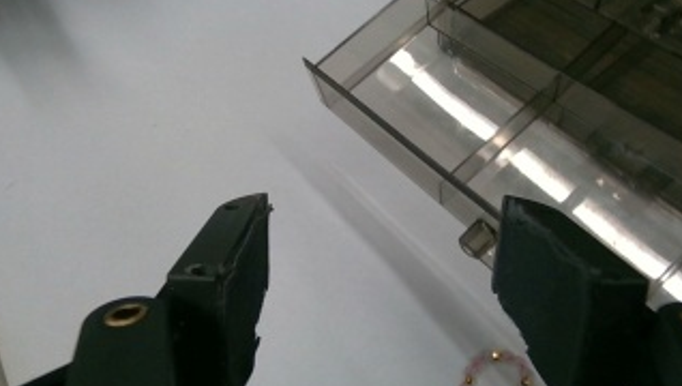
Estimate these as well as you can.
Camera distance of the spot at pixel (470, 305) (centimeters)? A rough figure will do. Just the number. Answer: 19
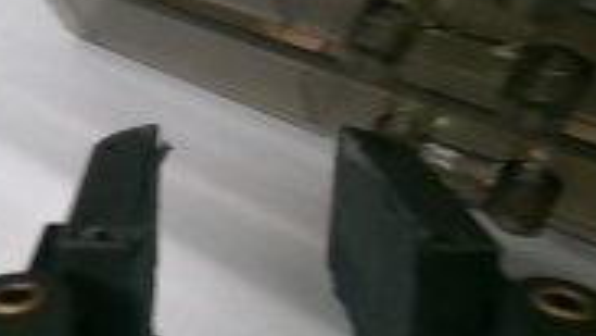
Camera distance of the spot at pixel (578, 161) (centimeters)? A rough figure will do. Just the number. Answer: 12
